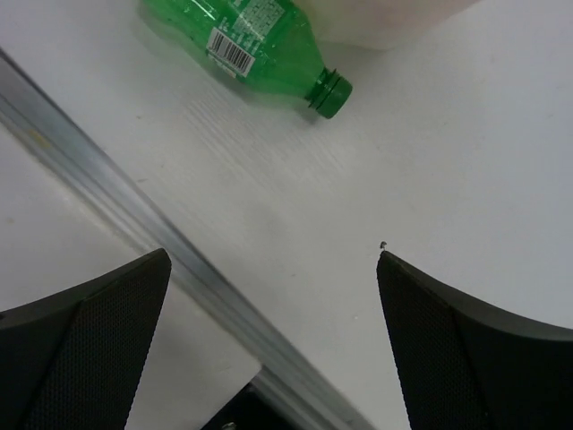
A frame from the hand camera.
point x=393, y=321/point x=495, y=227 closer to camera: point x=393, y=321
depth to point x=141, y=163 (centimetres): 26.0
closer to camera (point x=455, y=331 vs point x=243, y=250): point x=455, y=331
